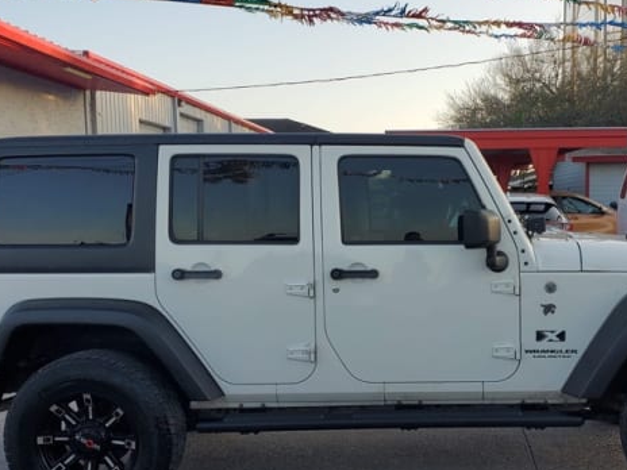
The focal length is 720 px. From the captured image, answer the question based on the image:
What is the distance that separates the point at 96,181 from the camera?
391 centimetres

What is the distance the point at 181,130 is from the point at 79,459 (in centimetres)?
2096

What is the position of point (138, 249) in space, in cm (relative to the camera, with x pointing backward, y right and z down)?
(-378, -88, 7)

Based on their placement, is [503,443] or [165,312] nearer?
[165,312]

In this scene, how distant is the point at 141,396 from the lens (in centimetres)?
366

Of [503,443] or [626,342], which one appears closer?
[626,342]

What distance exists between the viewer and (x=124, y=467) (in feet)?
12.4

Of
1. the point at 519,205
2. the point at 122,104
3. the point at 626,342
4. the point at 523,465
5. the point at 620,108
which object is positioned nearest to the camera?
the point at 626,342

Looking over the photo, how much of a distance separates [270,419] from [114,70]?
14.6 metres

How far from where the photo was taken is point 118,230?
384 centimetres

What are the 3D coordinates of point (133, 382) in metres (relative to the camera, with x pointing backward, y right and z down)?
(-3.68, -0.88, 0.73)

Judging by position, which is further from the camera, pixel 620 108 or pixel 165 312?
pixel 620 108

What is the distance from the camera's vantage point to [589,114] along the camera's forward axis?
29076 millimetres

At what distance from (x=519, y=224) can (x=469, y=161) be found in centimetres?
42

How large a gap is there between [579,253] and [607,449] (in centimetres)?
159

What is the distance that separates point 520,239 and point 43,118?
1502cm

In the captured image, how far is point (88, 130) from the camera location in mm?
18683

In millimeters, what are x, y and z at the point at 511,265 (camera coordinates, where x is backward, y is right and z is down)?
(-3571, 1001, 154)

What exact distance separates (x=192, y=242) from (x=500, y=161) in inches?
813

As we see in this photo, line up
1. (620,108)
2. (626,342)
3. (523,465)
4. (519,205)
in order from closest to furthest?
(626,342) → (523,465) → (519,205) → (620,108)

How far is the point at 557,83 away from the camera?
1192 inches

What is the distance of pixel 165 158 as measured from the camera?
3851mm

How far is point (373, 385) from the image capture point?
368cm
